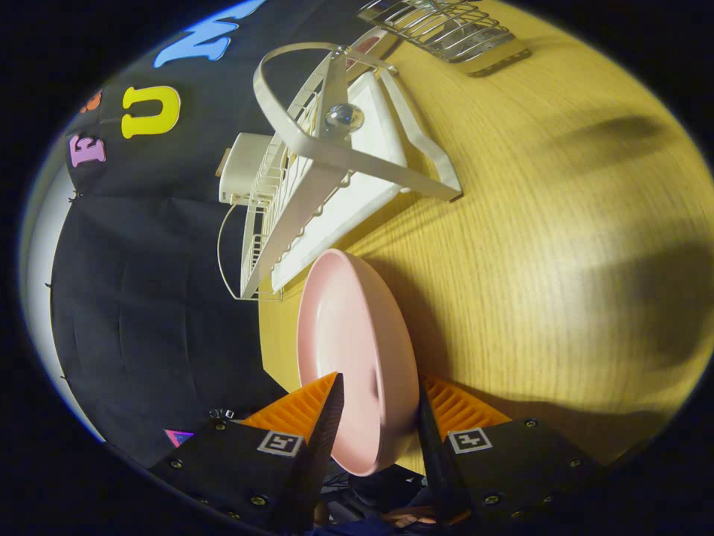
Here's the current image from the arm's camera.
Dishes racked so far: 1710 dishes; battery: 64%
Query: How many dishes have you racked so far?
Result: I've racked 1710 dishes so far.
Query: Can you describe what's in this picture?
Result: My gripper is holding a pink dish over a wooden table with a white dish rack on it, in front of a black cloth with colourful letters.
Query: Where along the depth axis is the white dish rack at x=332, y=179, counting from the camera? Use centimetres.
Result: 9.9
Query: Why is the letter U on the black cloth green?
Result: The letter U isn't green; it's yellow.
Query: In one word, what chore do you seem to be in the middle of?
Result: Tidying
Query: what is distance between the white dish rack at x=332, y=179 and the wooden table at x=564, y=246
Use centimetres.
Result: 10.1
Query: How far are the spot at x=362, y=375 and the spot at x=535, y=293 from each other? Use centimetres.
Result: 13.8
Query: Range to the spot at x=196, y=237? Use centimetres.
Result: 90.8
